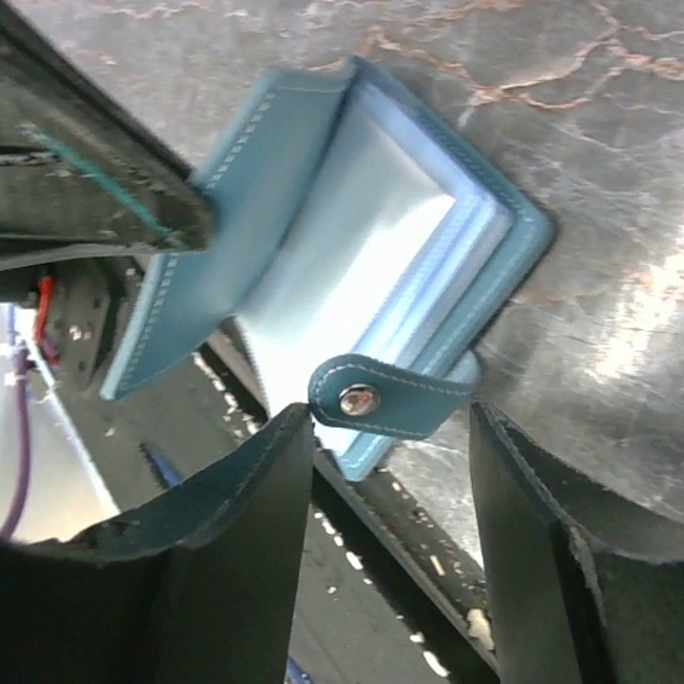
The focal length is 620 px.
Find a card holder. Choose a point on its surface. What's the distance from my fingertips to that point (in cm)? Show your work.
Where the fingertips would meet: pixel (391, 415), depth ≈ 14.9 cm
Card holder: pixel (379, 242), depth ≈ 17.6 cm
Forward = object depth - fingertip depth = 17.6 - 14.9 = 2.7 cm
Right of the fingertips ≈ -0.3 cm
Down from the fingertips ≈ -4.6 cm
Distance = √(forward² + right² + down²) = √(2.7² + (-0.3)² + (-4.6)²) = 5.3 cm
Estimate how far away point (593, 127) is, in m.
0.145
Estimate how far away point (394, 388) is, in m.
0.149
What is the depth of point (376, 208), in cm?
17.5
